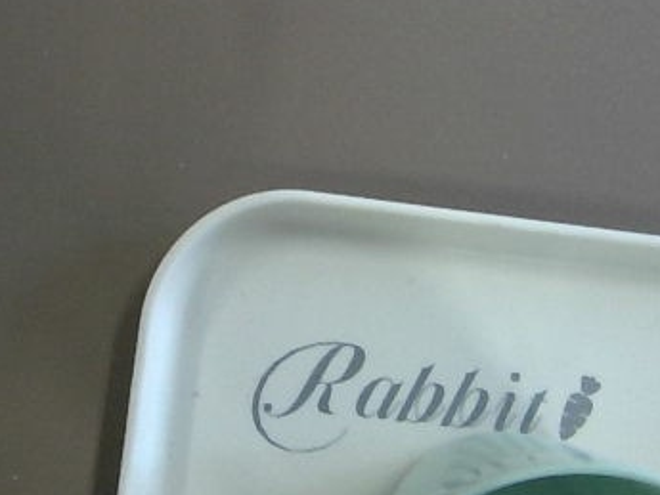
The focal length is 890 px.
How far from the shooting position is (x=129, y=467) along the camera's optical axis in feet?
0.69

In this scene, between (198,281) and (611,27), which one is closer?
(198,281)

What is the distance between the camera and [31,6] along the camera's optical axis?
0.21 metres

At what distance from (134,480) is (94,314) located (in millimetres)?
40

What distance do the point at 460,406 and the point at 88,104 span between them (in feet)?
0.39

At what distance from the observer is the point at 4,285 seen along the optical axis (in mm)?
211

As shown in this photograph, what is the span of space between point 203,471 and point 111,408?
2.7 cm

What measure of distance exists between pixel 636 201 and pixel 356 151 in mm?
75

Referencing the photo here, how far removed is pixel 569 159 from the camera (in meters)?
0.23

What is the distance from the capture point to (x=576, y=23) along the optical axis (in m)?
0.23

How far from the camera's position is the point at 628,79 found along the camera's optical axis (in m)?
0.24

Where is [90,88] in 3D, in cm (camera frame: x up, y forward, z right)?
(3.9, 21.3, -5.9)

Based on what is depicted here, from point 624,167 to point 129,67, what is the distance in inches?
5.13

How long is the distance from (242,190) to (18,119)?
2.26 inches

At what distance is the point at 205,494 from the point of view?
0.22m

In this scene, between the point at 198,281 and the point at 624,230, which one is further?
the point at 624,230

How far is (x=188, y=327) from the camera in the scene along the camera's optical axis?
0.708ft

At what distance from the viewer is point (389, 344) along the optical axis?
0.23 m

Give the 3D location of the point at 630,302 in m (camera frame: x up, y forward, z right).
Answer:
(-0.014, 0.237, 0.077)

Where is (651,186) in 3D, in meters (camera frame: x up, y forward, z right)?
(0.016, 0.239, 0.084)
